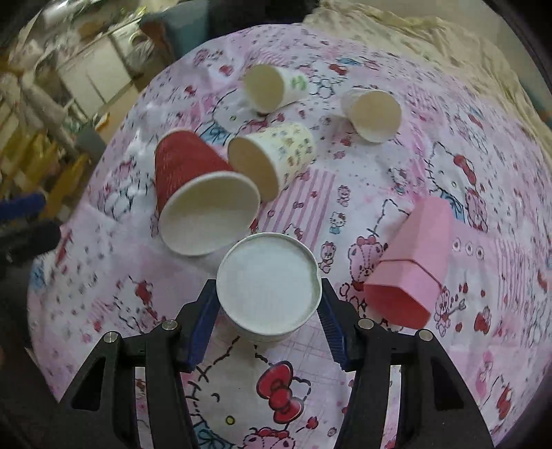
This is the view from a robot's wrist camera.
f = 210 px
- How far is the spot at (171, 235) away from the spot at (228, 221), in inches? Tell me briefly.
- Between the spot at (171, 235) and the spot at (228, 221), the distance is 2.2 in.
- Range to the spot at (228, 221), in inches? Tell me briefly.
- Along the camera's viewing axis, the spot at (228, 221) is 7.6 in out.
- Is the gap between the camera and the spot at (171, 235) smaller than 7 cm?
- no
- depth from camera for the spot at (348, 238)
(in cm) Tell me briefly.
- Relative to the camera, the spot at (348, 238) sits at a depth of 19.4 cm.
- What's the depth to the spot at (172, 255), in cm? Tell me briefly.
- The range from the camera to the spot at (172, 255) is 20.2 cm.
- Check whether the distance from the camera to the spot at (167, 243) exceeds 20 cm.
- no
